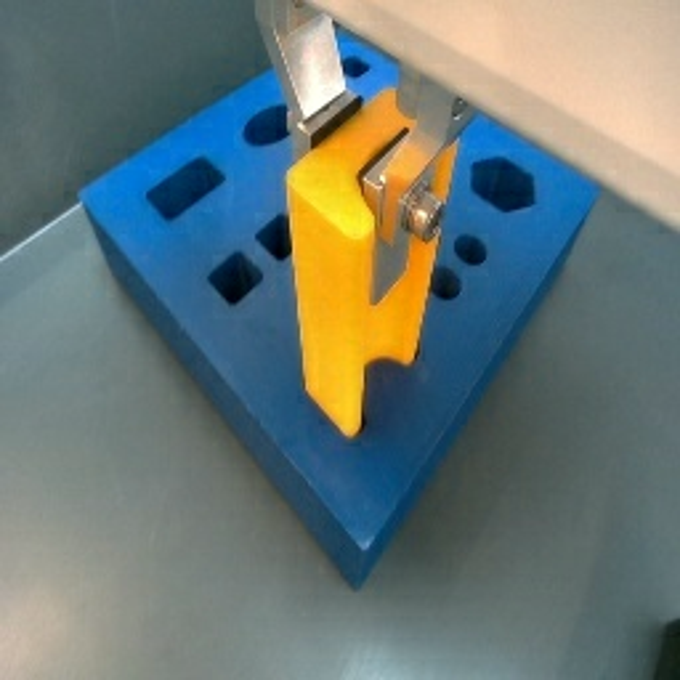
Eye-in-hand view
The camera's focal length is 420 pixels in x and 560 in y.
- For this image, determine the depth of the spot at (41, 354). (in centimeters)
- It's about 25.4 cm away.
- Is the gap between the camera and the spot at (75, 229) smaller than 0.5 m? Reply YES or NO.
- YES
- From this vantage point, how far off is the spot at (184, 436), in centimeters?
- Roughly 23.0 cm from the viewpoint.
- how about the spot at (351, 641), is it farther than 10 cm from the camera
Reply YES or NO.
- YES
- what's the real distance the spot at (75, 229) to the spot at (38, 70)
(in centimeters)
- Estimated: 8.1 cm.
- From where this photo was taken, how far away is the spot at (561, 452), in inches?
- The camera is 9.0 in from the spot at (561, 452).
